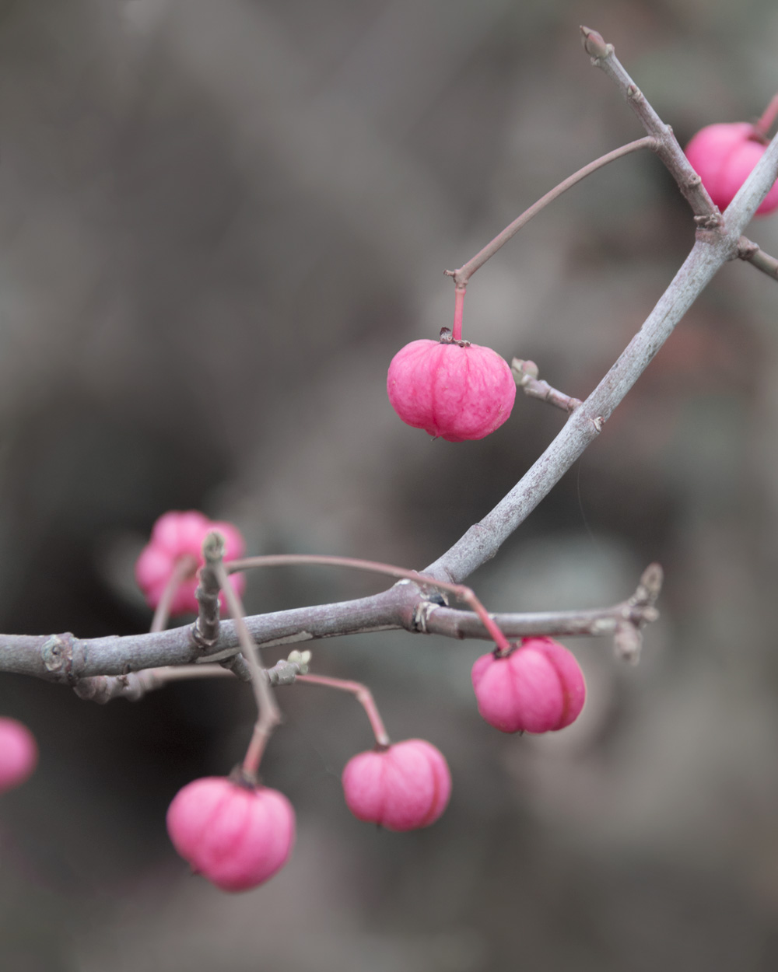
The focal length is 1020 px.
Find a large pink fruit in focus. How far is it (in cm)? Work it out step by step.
Location: (450, 389)
Edges: (387, 376), (513, 401)
Apparent span = sqrt((513 - 387)^2 + (401 - 376)^2) = 128 px
Actual span: about 1.5 cm
Depth = focal length * actual span / apparent span = 1020 * 1.5 / 128 = 12.0 cm
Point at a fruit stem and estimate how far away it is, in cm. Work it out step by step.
Location: (378, 568)
Edges: (226, 563), (506, 638)
Apparent span = sqrt((506 - 226)^2 + (638 - 563)^2) = 290 px
Actual span: about 2.8 cm
Depth = focal length * actual span / apparent span = 1020 * 2.8 / 290 = 9.8 cm
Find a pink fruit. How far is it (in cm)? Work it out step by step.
Location: (232, 831)
Edges: (168, 809), (291, 851)
Apparent span = sqrt((291 - 168)^2 + (851 - 809)^2) = 130 px
Actual span: about 1.2 cm
Depth = focal length * actual span / apparent span = 1020 * 1.2 / 130 = 9.4 cm
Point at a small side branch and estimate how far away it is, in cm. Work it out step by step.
Location: (562, 622)
Edges: (418, 628), (657, 614)
Apparent span = sqrt((657 - 418)^2 + (628 - 614)^2) = 239 px
Actual span: about 2.0 cm
Depth = focal length * actual span / apparent span = 1020 * 2.0 / 239 = 8.5 cm
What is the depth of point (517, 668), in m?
0.100
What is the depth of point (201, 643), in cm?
10.9
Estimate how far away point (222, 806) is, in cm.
9.5
